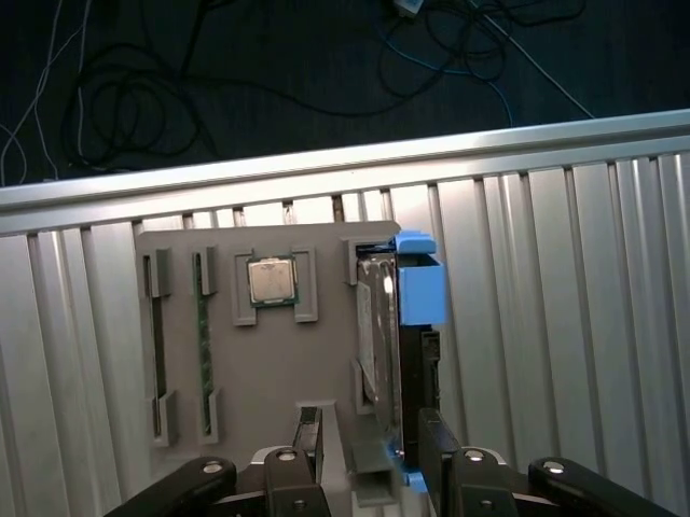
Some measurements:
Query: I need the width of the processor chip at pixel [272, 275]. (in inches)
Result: Somewhere near 1.4 in.
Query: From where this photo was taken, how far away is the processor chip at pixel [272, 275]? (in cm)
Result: It's roughly 32.3 cm from the lens.
